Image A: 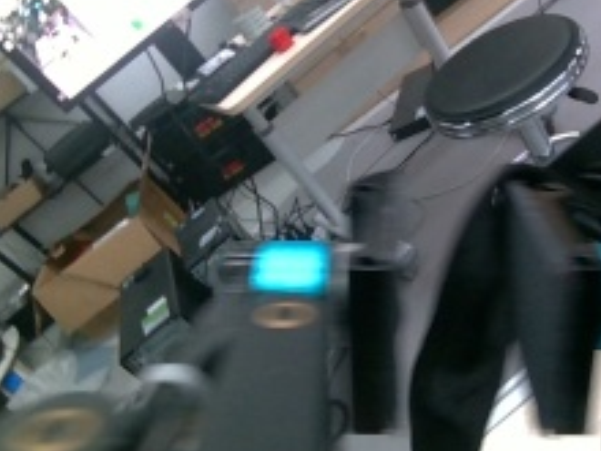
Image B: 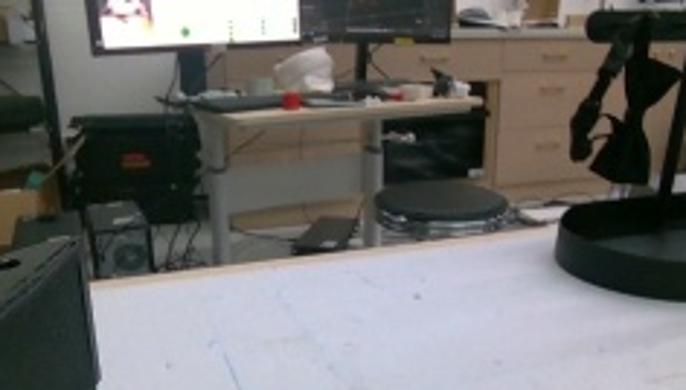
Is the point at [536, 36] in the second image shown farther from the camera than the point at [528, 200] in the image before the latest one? Yes.
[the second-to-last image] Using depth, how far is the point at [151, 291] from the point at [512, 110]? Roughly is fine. Approx. 1.0 m.
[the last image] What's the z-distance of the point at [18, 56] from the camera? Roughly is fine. Approx. 2.9 m.
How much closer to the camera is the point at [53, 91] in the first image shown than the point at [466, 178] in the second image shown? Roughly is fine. 1.8 m.
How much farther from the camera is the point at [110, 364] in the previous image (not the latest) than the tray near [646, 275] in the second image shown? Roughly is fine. 1.8 m.
